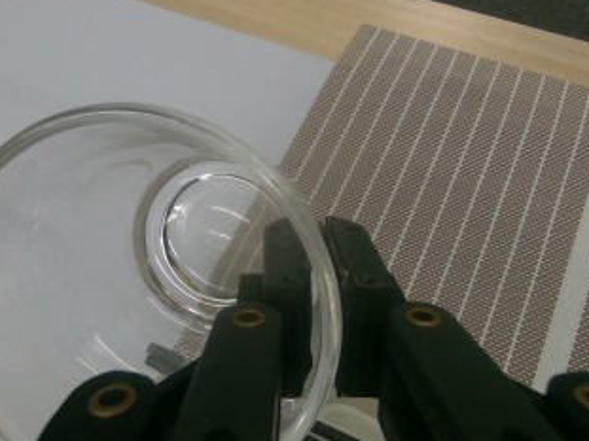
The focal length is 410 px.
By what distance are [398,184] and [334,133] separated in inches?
1.84

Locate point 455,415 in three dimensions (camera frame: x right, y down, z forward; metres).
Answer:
(0.020, 0.024, 0.051)

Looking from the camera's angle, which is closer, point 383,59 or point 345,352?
point 345,352

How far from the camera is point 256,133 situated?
0.239 metres

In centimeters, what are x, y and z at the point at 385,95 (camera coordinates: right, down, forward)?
(5.3, -7.3, 24.4)

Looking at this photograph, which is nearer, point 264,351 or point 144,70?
point 264,351

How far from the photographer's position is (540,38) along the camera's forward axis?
0.268m

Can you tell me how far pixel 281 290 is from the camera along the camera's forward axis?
77 millimetres

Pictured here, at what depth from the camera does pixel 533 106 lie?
23.7cm

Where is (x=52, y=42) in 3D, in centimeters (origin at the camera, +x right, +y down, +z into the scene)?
(-16.8, -12.3, 27.4)

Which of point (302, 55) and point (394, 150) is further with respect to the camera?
point (302, 55)

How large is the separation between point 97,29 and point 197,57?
0.080 meters

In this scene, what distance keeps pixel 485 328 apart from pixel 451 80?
0.142 metres

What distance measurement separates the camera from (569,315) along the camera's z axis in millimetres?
195

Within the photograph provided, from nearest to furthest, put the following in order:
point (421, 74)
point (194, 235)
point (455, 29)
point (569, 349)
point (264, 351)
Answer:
point (264, 351)
point (194, 235)
point (569, 349)
point (421, 74)
point (455, 29)

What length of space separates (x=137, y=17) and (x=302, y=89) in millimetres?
132

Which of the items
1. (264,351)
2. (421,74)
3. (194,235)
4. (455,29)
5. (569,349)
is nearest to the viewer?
(264,351)

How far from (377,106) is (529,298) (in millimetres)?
127

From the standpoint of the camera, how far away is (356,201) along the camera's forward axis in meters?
0.220

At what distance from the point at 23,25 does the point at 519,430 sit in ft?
1.178

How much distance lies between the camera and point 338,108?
0.794ft

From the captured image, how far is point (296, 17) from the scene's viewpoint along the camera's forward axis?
286 mm

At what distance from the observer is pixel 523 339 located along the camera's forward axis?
19.2cm
